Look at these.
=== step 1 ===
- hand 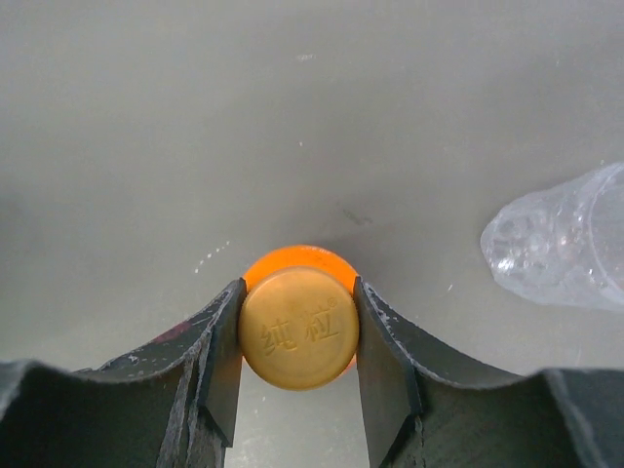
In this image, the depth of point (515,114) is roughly 0.244 meters.
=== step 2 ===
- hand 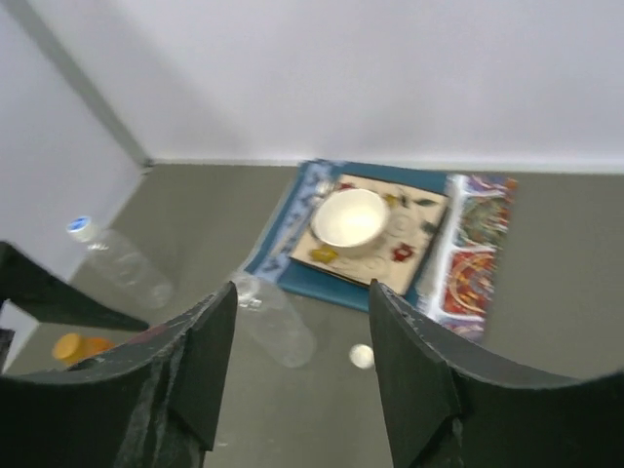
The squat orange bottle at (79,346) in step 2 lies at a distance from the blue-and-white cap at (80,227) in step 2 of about 0.169 meters.
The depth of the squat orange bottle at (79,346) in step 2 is 0.536 meters.
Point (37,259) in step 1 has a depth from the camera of 0.236 meters.
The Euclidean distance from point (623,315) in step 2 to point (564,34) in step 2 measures 0.376 meters.
